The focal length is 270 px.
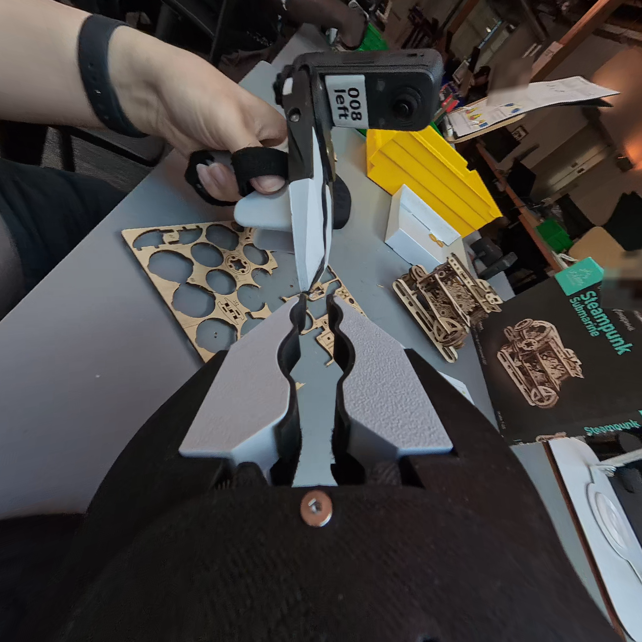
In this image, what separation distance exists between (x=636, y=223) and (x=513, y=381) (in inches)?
78.23

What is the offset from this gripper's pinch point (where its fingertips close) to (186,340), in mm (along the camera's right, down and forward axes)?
(-92, 27, 34)

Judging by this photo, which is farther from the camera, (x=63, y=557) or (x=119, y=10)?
(x=119, y=10)

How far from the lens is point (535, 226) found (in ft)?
6.44

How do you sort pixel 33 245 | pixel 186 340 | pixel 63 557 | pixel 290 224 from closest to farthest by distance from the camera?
pixel 63 557 < pixel 290 224 < pixel 186 340 < pixel 33 245

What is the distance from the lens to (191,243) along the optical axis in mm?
221

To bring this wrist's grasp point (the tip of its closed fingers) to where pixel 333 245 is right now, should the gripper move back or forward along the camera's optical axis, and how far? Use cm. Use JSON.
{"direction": "forward", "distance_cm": 19.4}

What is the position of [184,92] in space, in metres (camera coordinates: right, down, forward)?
(-0.085, -0.143, 0.168)

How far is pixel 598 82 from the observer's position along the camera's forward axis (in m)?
4.29

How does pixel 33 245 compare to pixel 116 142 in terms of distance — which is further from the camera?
pixel 116 142

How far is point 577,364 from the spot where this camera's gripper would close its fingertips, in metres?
0.33

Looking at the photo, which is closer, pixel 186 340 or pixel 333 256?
pixel 186 340

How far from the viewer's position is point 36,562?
0.10 metres

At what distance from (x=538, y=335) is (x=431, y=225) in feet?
1.03

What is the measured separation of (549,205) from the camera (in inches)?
90.70

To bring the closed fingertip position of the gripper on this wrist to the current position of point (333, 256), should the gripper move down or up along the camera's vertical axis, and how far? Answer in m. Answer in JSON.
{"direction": "up", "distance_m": 0.067}

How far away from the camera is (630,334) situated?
27.7 cm

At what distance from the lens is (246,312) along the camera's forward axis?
0.728ft

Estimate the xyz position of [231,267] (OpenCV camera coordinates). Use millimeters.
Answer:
(-77, -46, 234)

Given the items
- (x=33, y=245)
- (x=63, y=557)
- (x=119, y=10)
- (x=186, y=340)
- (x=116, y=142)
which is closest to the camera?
(x=63, y=557)

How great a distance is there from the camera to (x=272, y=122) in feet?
0.65

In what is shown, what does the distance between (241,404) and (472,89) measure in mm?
5338

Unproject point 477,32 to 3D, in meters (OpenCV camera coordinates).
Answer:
(2.755, -5.061, 4.727)

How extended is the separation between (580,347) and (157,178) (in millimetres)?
475

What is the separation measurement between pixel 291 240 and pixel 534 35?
7.27 m

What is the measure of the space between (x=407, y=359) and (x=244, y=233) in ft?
0.73

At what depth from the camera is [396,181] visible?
0.53 metres
